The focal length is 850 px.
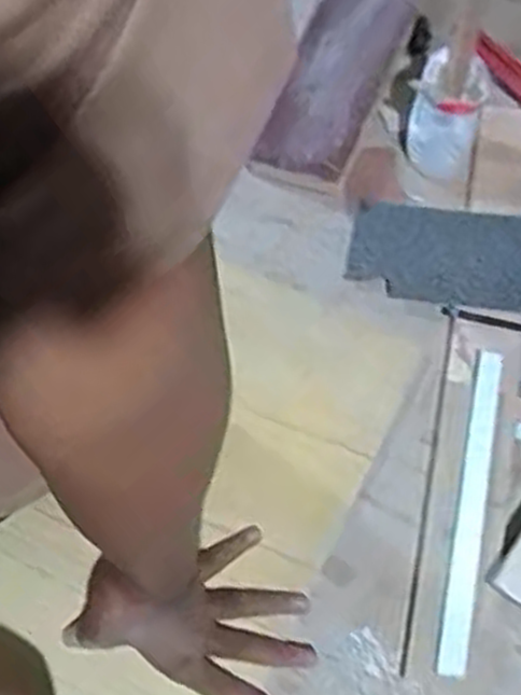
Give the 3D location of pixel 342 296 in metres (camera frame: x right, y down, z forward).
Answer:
(0.072, -0.042, 0.747)

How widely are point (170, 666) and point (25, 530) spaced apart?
0.161 m

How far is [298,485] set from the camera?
67.5 cm

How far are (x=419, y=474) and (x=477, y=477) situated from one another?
0.047 meters

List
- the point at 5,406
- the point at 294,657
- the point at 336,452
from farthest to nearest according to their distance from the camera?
1. the point at 336,452
2. the point at 294,657
3. the point at 5,406

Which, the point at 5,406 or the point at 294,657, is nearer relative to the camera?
the point at 5,406

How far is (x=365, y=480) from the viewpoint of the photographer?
0.677 meters

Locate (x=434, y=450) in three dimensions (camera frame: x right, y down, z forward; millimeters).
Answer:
(143, 86, 688)

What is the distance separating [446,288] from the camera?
74.1cm

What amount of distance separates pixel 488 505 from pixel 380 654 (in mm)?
146

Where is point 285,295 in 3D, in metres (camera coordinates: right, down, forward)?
(0.022, -0.042, 0.736)

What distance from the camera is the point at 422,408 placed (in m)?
0.702

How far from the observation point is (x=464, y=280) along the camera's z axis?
0.740 m

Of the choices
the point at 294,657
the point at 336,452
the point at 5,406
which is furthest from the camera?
the point at 336,452

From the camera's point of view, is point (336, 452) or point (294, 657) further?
point (336, 452)

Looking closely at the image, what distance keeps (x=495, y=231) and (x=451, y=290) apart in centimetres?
7.2

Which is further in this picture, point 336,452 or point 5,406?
point 336,452

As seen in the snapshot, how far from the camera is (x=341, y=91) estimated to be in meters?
0.796

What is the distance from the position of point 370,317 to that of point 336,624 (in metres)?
0.261

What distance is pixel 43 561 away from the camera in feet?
2.116

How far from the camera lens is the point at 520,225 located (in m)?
0.758

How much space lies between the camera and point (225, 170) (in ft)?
0.943

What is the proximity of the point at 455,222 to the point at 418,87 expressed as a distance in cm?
12.0
